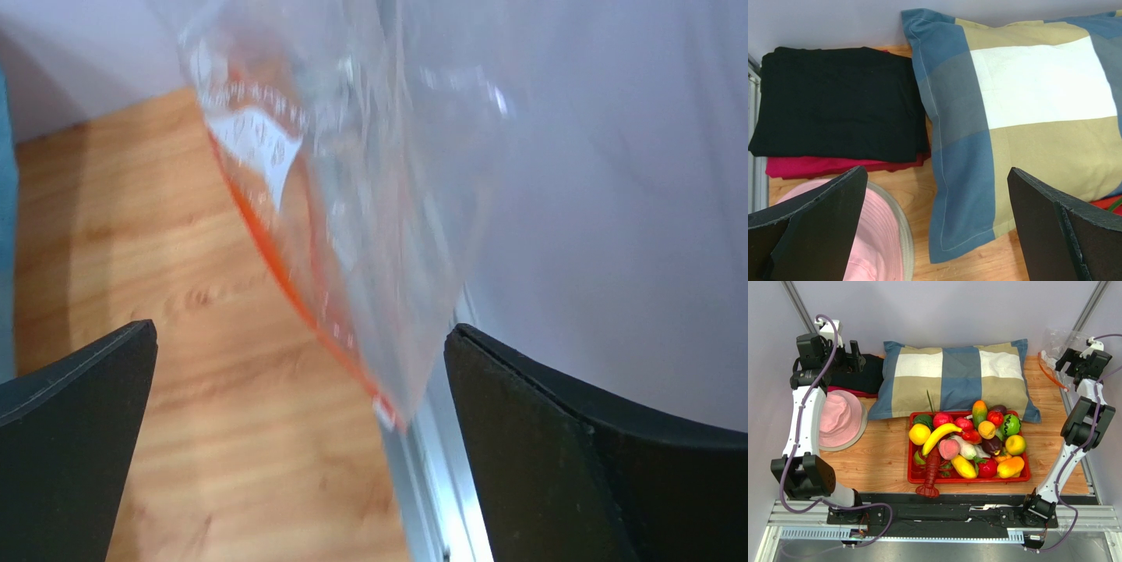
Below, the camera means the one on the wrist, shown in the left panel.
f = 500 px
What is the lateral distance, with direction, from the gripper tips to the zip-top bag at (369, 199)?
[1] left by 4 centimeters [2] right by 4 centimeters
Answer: [2] right by 4 centimeters
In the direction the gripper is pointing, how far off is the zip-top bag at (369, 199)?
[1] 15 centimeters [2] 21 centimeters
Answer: [1] 15 centimeters
